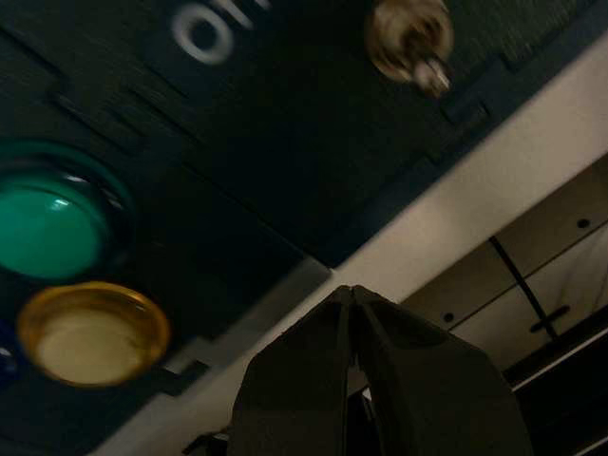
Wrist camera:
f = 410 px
**Question:** Point (591, 75) is how far from the camera, in cm? Digits only.
**Answer:** 18.2

**Question:** Point (514, 155) is how far from the camera, in cm? Digits only.
**Answer:** 20.0

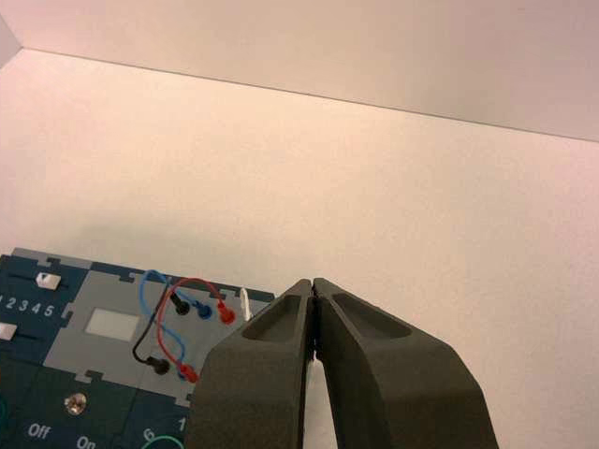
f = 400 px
**Question:** Point (555, 292) is how far from the camera, in cm? Digits only.
**Answer:** 45.0

**Question:** Point (537, 420) is how far from the camera, in cm? Digits only.
**Answer:** 38.3

